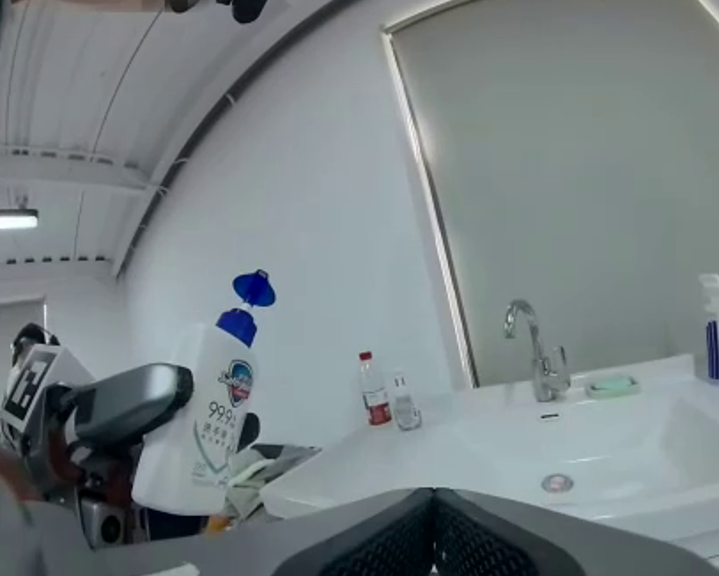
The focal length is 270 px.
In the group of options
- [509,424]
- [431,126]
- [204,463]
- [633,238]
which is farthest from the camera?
[431,126]

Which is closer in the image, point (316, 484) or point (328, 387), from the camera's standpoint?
point (316, 484)

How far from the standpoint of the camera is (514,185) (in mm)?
813

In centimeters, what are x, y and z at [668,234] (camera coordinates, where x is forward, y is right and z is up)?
(49.8, 91.5, 23.9)

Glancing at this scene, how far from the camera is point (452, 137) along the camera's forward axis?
959 mm

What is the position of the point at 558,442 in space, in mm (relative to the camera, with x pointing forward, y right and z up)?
(335, 348, -268)

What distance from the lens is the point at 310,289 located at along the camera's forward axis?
1080mm

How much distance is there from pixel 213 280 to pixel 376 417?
1343mm

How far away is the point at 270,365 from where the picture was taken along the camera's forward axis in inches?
48.27

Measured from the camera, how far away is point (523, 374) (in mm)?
744

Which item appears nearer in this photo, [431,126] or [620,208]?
[620,208]

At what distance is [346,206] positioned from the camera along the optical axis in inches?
39.68

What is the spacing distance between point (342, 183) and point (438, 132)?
1.374 ft

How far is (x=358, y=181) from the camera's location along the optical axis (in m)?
0.987

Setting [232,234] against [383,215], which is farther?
[232,234]

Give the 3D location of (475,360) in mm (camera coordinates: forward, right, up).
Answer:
(850, 402, -248)

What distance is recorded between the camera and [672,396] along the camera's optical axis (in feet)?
0.855

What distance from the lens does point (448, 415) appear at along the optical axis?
0.604 metres

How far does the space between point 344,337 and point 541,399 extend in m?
0.679

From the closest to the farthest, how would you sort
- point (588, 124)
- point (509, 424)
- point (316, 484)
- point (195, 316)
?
1. point (316, 484)
2. point (509, 424)
3. point (588, 124)
4. point (195, 316)

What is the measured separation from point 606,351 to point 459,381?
0.500 meters

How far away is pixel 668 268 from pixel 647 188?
27.2 centimetres

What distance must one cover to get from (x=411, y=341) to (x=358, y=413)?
0.359m
